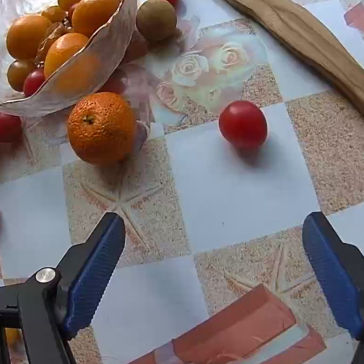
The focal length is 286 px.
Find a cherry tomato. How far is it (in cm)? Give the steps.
Pixel: (242, 124)
Opposite edges: (226, 107), (262, 145)
Apparent span = √((262 − 226)² + (145 − 107)²) = 52 px
Actual span ≈ 2.4 cm
Distance from the camera = focal length × actual span ÷ apparent span = 286 × 2.4 ÷ 52 = 13.2 cm
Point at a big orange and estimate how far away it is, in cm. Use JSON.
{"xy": [101, 128], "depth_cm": 12.5}
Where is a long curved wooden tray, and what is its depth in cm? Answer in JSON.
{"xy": [312, 29], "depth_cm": 14.9}
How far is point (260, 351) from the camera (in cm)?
11.2
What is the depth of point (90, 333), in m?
0.12
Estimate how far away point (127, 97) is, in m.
0.16
